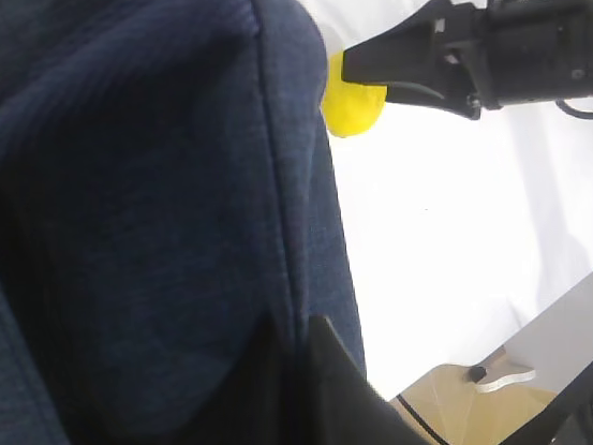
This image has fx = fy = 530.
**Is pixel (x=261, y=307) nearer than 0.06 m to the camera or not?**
Nope

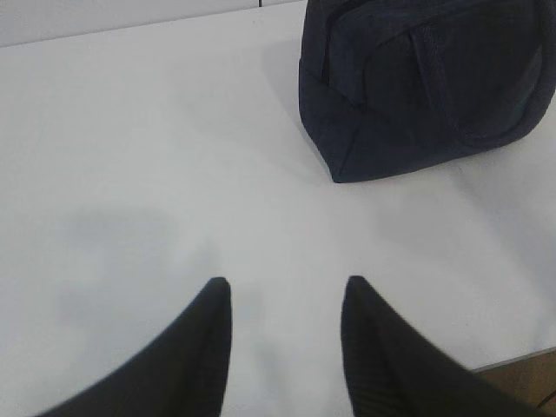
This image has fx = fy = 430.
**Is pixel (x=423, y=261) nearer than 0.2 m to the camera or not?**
Nope

